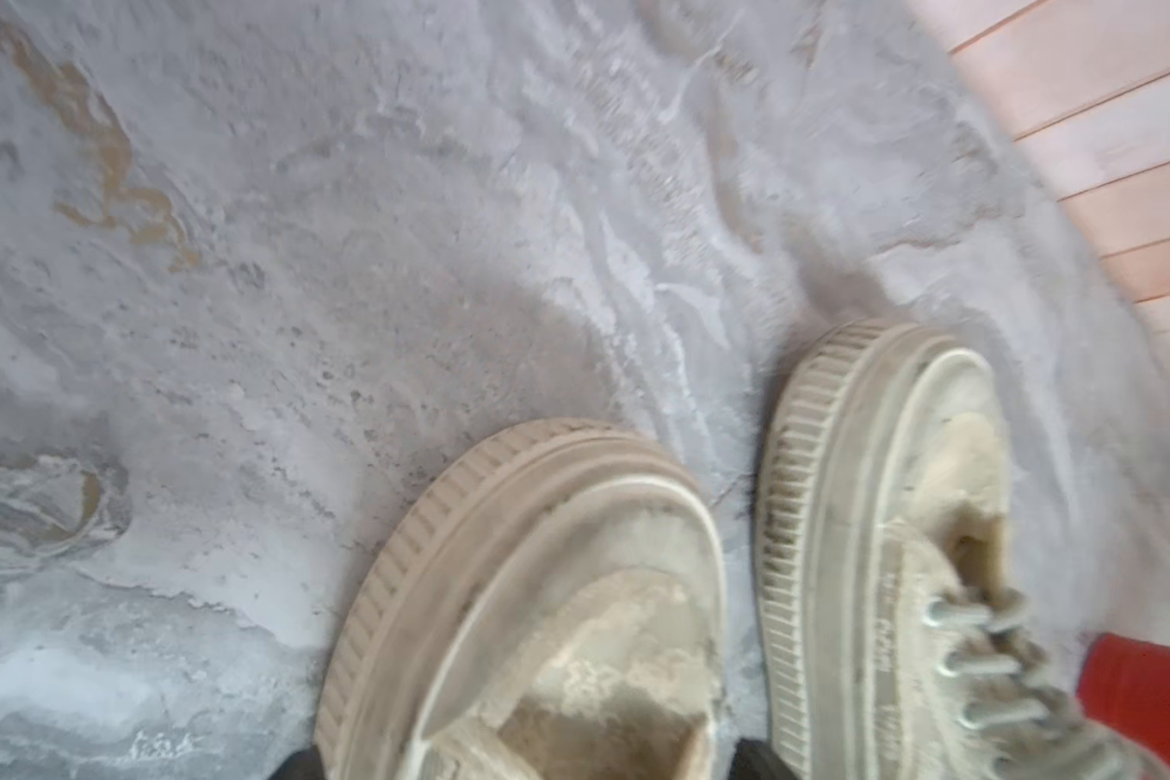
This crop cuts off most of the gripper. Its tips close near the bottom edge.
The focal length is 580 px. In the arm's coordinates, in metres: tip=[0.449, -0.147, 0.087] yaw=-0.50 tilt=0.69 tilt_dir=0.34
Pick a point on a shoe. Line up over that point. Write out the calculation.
Shoe: at (523, 693)
Spot straight below the gripper: (471, 715)
Error right in the picture ≈ 0.012 m
Error up in the picture ≈ 0.002 m
Picture right, in the arm's axes = (cos(yaw), sin(yaw)) = (cos(-0.50), sin(-0.50)) = (0.878, -0.479)
Picture up, in the arm's axes = (-sin(yaw), cos(yaw)) = (0.479, 0.878)
Move = error right × picture right + error up × picture up = 0.012 × (0.878, -0.479) + 0.002 × (0.479, 0.878) = (0.011, -0.004) m
Target = tip + move = (0.449, -0.147) + (0.011, -0.004) = (0.460, -0.151) m
Length of the move = √(0.011² + (-0.004)²) = 0.012 m
Lined up already (within 0.02 m)? 0.012 < 0.02, so yes
